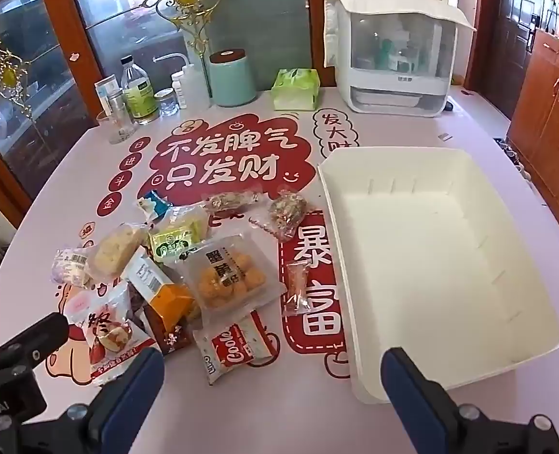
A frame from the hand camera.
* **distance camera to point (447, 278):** 33 centimeters
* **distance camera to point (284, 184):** 47 centimeters
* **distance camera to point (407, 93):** 55 centimeters
